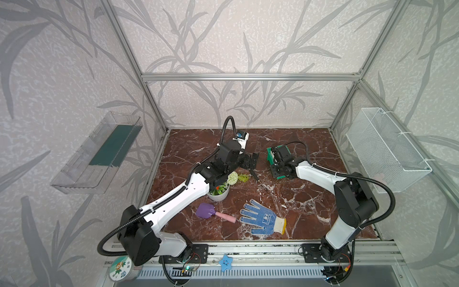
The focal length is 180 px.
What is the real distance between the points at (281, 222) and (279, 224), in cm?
1.3
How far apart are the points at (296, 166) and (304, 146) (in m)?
0.522
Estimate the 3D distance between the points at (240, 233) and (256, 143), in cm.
55.0
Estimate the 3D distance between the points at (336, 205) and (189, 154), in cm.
84.8
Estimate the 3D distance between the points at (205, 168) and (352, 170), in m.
0.952
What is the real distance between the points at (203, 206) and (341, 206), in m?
0.629
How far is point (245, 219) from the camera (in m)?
0.844
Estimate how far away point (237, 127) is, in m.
1.270
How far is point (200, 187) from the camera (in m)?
0.502
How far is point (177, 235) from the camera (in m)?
0.631
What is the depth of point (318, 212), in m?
0.868
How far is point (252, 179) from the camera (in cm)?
98.3
